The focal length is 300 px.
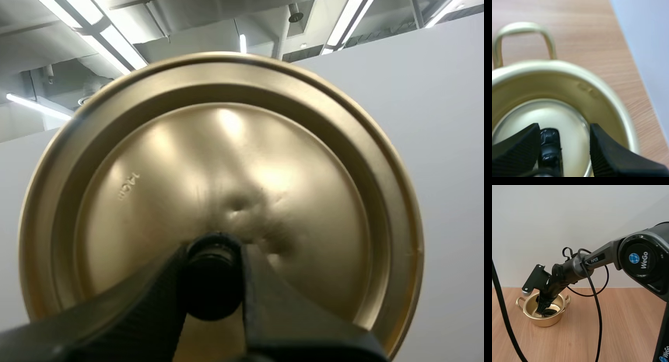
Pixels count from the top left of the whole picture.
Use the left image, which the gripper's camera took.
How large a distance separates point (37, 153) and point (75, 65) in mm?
2851

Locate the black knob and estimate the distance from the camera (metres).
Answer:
(214, 263), 0.110 metres

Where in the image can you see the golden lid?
(227,173)

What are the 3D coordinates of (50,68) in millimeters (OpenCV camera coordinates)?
(-1720, -1017, 2720)

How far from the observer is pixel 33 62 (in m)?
2.390

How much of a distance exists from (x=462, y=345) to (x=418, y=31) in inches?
17.17

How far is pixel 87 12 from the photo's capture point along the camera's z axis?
1.729 metres

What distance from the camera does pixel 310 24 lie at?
3.022m

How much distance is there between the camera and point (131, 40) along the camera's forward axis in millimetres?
2360

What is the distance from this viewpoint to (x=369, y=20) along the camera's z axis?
3.516m

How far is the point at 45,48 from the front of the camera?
224.9 centimetres

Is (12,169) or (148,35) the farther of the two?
(148,35)

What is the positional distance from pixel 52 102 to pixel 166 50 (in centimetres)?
151.8

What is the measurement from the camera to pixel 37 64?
244.5cm

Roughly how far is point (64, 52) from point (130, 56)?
493mm

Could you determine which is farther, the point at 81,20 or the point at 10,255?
the point at 81,20

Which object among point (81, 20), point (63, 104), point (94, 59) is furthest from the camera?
point (63, 104)

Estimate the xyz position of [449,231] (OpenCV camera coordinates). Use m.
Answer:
(0.277, 0.067, 0.395)

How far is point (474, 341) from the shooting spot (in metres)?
0.388
